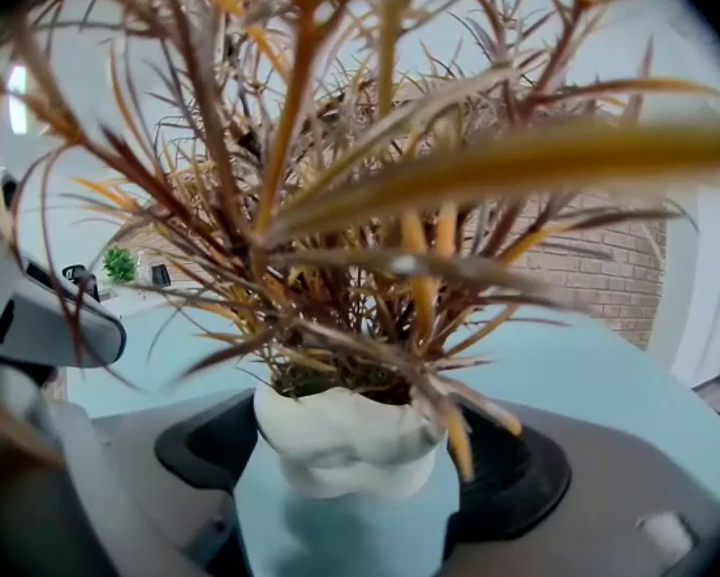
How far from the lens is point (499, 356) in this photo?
0.681ft

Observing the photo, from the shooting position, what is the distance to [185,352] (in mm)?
220

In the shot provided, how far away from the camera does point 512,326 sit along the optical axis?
27.8 cm

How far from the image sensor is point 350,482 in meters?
0.07

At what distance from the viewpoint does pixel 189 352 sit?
21.9 centimetres

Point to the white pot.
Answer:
(345, 446)
